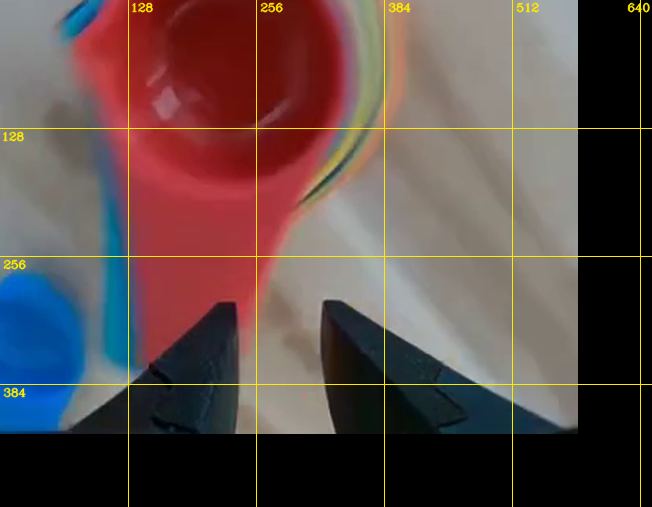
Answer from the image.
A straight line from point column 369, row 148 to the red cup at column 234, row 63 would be 6.8 cm long.
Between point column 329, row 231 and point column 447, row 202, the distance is 4.5 cm.
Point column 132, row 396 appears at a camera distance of 6.3 cm.
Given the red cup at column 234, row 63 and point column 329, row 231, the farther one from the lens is point column 329, row 231.
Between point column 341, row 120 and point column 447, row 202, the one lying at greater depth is point column 447, row 202.
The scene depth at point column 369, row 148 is 19.6 cm.
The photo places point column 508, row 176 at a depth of 20.0 cm.
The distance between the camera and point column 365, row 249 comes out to 20.9 cm.
